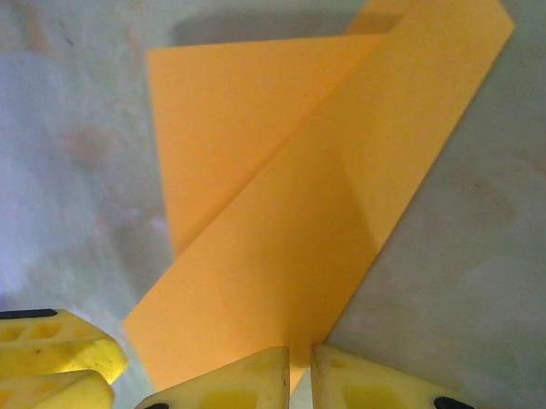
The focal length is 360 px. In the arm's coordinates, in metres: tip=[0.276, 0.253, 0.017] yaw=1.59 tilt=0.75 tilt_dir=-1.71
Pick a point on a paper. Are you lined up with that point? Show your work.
Paper: at (267, 277)
Going straight down, the gripper lands at: (311, 354)
Offset right in the picture ≈ -0.011 m
Offset up in the picture ≈ 0.021 m
Picture right, in the arm's axes = (cos(yaw), sin(yaw)) = (cos(1.59), sin(1.59)) = (-0.019, 1.000)
Picture up, in the arm's axes = (-sin(yaw), cos(yaw)) = (-1.000, -0.019)
Move = offset right * picture right + offset up * picture up = -0.011 * (-0.019, 1.000) + 0.021 * (-1.000, -0.019) = (-0.021, -0.011) m
Target = tip + move = (0.276, 0.253) + (-0.021, -0.011) = (0.255, 0.242) m
Distance to move = sqrt((-0.021)^2 + (-0.011)^2) = 0.024 m
Lined up (within 0.02 m)? 0.024 >= 0.02, so no
